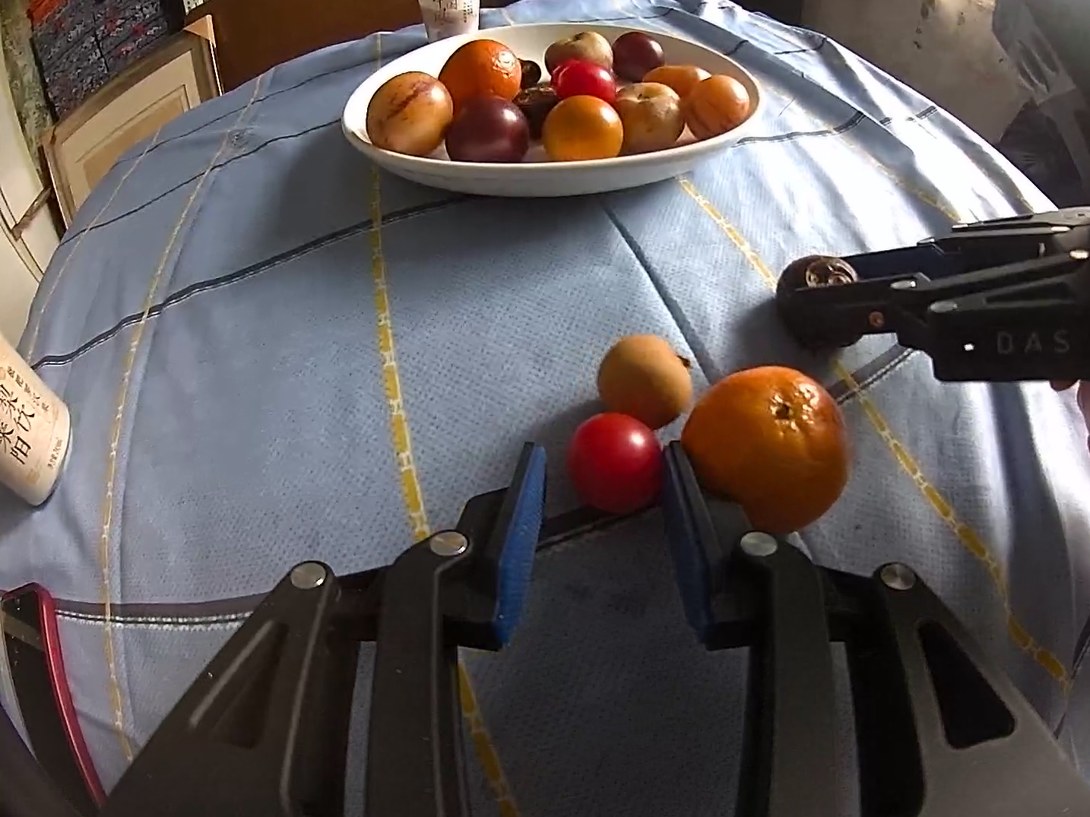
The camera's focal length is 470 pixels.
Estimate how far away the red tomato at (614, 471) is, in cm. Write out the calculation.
Real span ~ 2.6 cm
Endpoints: (614, 413), (614, 514)
Span in pixels = 514 - 413 = 101 px
Depth = focal length * real span / span in pixels = 470 * 2.6 / 101 = 12.1 cm
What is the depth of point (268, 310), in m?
0.171
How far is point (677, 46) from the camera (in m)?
0.306
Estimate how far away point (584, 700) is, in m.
0.094
